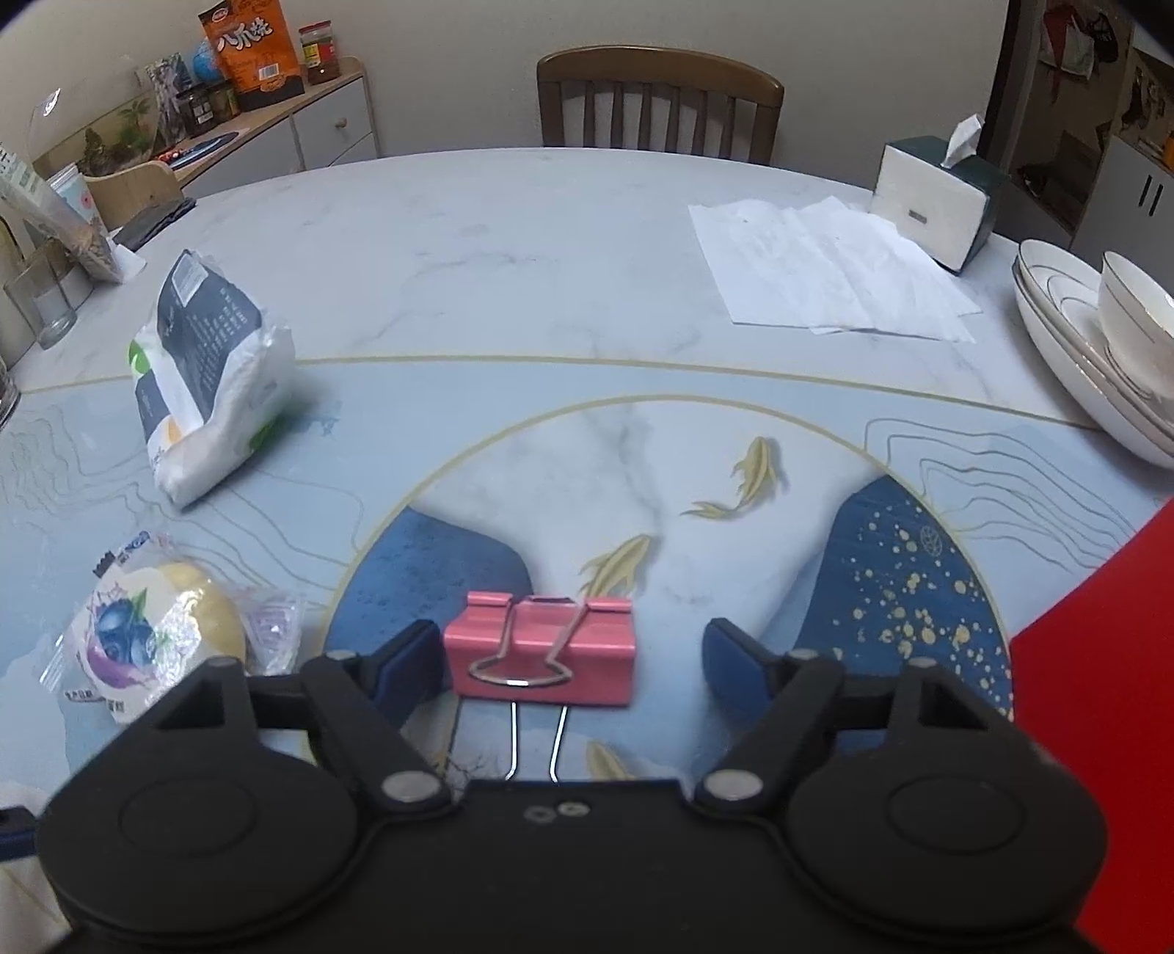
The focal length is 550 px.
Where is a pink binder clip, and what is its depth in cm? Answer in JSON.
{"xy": [541, 648], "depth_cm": 13.9}
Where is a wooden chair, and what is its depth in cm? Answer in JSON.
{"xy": [660, 66], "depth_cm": 75.0}
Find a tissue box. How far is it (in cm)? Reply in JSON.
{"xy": [936, 199], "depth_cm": 28.2}
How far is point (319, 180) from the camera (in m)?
0.412
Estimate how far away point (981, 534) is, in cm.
18.3
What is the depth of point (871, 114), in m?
0.773
